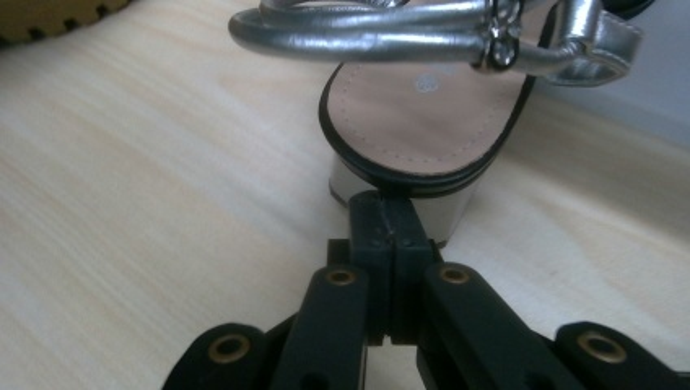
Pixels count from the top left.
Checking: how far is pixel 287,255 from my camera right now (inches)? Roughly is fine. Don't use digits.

five inches

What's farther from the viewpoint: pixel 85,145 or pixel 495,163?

pixel 85,145

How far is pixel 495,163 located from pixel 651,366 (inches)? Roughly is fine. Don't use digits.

four inches

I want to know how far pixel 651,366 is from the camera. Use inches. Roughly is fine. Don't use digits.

two inches

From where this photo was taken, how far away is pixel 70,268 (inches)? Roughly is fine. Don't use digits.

six inches

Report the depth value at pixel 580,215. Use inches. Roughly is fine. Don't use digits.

five inches

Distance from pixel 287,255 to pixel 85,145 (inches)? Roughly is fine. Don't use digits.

five inches

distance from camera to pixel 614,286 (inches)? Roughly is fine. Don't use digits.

five inches

